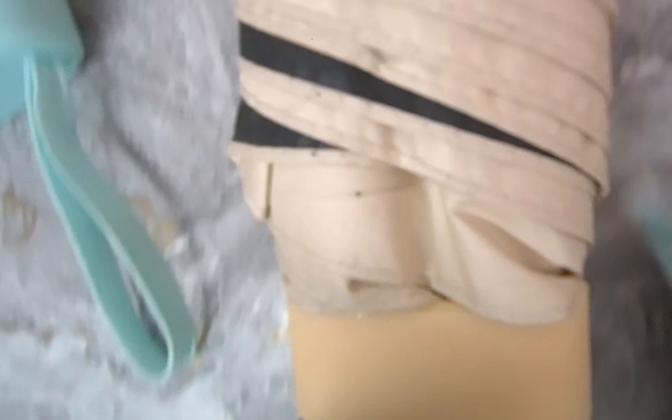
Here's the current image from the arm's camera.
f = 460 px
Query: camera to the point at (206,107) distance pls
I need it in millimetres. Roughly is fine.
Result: 118
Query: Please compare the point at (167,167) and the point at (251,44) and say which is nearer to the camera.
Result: point at (251,44)
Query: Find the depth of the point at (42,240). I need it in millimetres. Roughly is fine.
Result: 141
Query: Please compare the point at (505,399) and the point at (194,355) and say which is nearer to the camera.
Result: point at (505,399)
